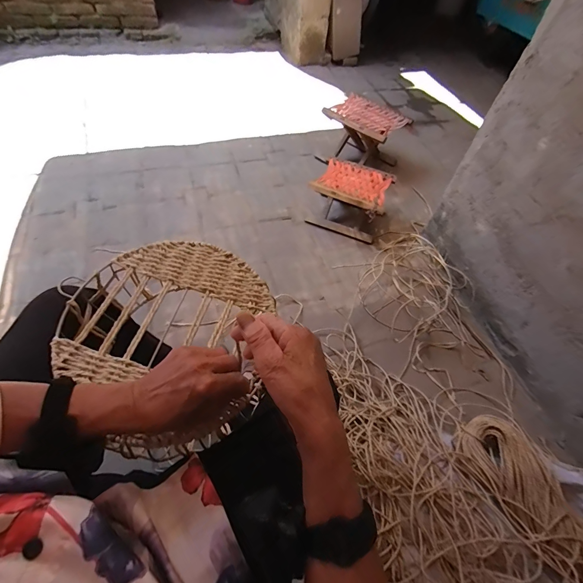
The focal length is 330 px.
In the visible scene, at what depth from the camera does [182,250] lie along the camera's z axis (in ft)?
1.637

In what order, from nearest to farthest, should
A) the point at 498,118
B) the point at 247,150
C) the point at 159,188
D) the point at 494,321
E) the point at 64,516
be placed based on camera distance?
the point at 64,516 → the point at 498,118 → the point at 494,321 → the point at 159,188 → the point at 247,150

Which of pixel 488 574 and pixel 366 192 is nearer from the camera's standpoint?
pixel 488 574

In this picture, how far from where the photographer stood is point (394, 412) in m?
0.901

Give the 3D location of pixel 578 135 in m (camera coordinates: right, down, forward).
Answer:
(0.625, -0.340, 0.710)

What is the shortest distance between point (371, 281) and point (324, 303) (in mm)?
172

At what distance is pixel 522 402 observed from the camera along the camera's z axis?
1038 millimetres

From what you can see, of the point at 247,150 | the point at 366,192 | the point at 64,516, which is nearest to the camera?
the point at 64,516

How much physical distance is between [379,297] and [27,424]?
1035 mm

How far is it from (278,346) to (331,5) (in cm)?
258.8

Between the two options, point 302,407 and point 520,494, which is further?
point 520,494

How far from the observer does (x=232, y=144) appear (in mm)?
1638

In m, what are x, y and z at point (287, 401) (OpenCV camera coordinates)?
(-0.003, 0.088, 0.262)

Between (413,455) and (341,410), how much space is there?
0.204 meters

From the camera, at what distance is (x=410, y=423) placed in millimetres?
890

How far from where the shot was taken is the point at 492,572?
72.8cm

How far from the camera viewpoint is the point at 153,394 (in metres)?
0.333

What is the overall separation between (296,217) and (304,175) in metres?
0.270

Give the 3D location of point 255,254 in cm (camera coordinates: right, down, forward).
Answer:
(-13.2, -13.9, 120.9)

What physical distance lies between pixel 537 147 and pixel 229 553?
105.2cm

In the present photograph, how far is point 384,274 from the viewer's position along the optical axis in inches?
47.55

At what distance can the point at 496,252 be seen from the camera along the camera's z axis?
3.311 ft

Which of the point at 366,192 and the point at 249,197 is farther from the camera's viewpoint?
the point at 249,197
